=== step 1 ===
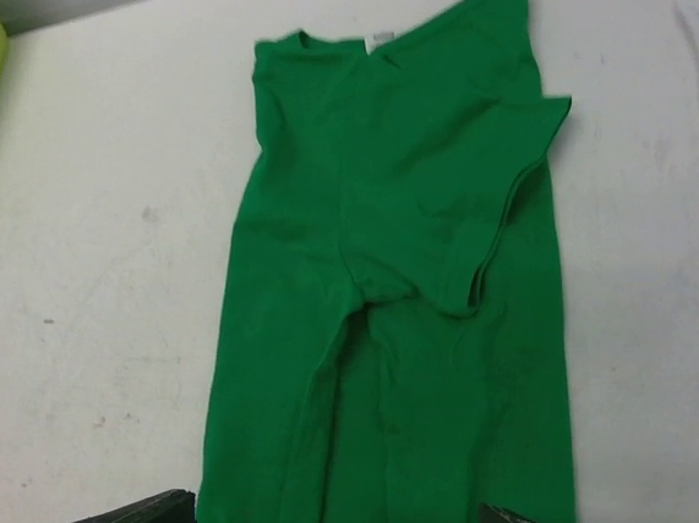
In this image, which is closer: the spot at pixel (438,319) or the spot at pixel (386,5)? the spot at pixel (438,319)
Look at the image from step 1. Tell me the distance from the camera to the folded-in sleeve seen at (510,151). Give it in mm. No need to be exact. 297 mm
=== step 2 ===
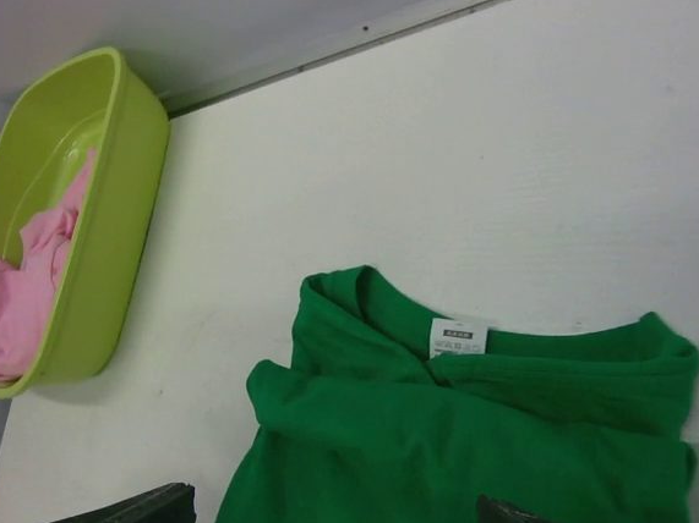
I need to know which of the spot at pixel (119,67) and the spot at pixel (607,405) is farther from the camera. the spot at pixel (119,67)
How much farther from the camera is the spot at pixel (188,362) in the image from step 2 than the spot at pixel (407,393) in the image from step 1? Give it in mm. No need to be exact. 108 mm
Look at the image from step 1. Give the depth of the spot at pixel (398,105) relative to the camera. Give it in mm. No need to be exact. 324 mm
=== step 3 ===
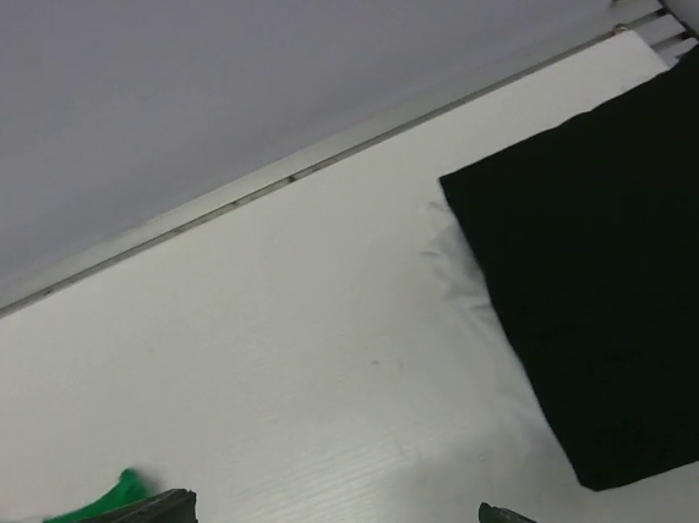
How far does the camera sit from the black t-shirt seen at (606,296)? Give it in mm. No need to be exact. 310 mm
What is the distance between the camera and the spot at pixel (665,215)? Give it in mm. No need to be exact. 317 mm
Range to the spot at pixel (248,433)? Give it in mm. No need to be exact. 320 mm
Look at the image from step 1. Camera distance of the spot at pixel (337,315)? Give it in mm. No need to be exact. 308 mm
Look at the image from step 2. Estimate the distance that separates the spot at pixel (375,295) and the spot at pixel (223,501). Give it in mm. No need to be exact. 201 mm
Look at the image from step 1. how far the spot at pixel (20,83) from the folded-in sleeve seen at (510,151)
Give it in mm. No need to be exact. 454 mm
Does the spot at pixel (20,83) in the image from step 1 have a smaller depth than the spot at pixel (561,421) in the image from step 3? no
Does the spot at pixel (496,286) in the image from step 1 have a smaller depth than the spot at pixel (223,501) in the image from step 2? yes
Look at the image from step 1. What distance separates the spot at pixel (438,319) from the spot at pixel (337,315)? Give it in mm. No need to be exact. 64 mm
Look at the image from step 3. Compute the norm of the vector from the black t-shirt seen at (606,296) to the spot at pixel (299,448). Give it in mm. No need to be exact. 220 mm
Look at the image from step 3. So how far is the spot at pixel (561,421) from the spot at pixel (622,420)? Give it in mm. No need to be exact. 33 mm
